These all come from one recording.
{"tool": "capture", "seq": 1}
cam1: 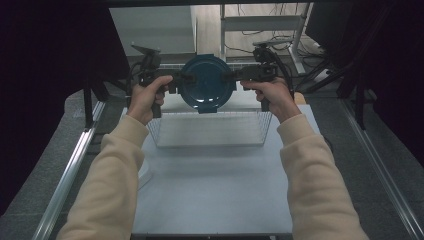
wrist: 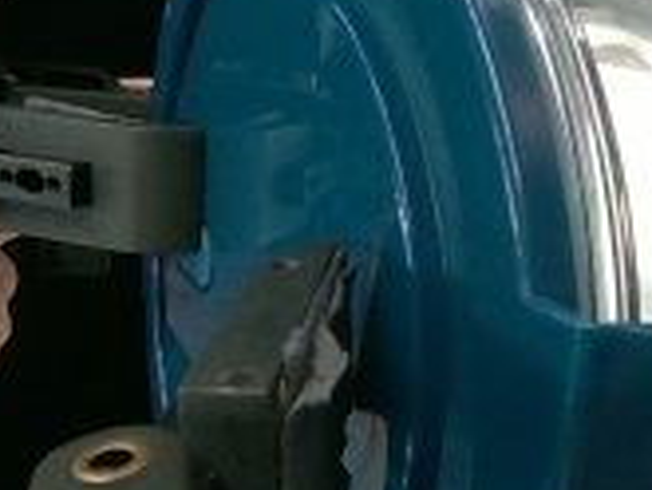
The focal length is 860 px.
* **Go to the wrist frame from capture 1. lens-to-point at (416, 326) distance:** 8.5 cm
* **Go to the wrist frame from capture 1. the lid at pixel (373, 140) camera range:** 10.0 cm
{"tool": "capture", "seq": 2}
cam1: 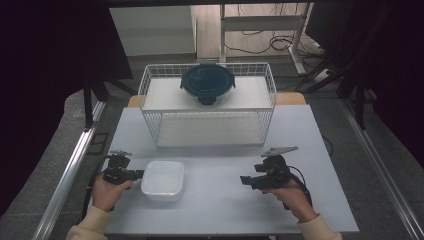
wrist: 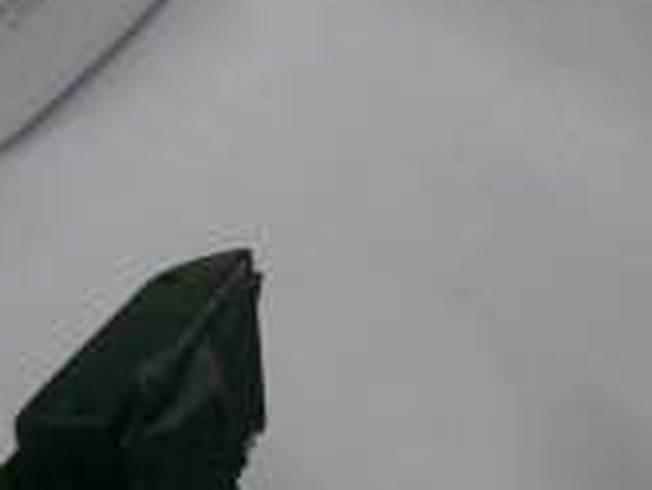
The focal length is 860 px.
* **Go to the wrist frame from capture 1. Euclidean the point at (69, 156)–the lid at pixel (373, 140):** 8.0 cm
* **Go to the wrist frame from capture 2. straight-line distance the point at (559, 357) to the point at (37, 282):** 14.9 cm
